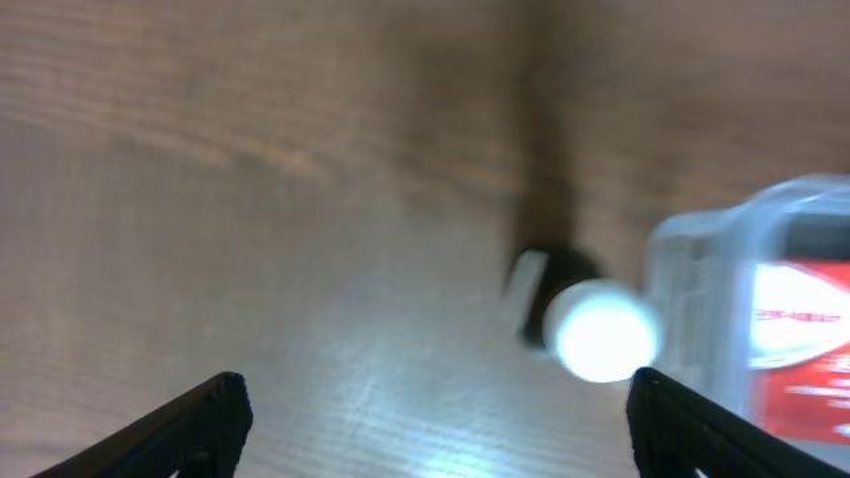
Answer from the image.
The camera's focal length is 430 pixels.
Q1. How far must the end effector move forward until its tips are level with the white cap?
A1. 3.7 cm

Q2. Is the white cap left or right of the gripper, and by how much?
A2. right by 5.4 cm

